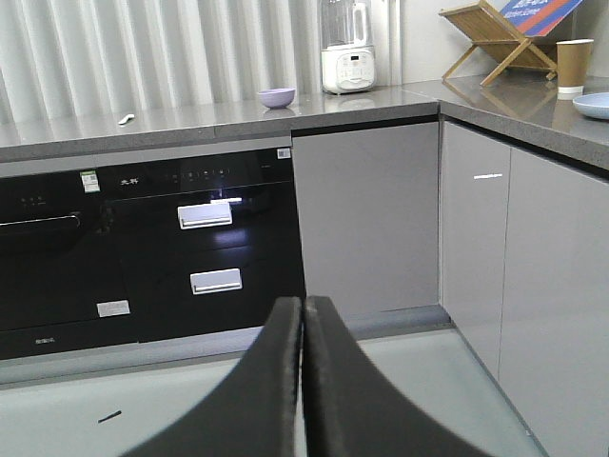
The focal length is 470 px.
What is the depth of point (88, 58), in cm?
195.8
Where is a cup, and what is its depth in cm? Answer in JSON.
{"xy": [573, 65], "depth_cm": 118.1}
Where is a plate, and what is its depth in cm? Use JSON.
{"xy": [592, 106], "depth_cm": 92.3}
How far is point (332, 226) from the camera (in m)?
1.57
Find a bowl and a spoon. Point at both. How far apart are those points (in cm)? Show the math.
Bowl: at (277, 95), depth ~ 158.3 cm
Spoon: at (125, 118), depth ~ 169.4 cm
Gap across the image ~ 55.0 cm
Depth gap = 169.4 - 158.3 = 11.1 cm
Distance = sqrt(gap across the image**2 + depth gap**2) = sqrt(55.0**2 + 11.1**2) = 56.1 cm
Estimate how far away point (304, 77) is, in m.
2.04
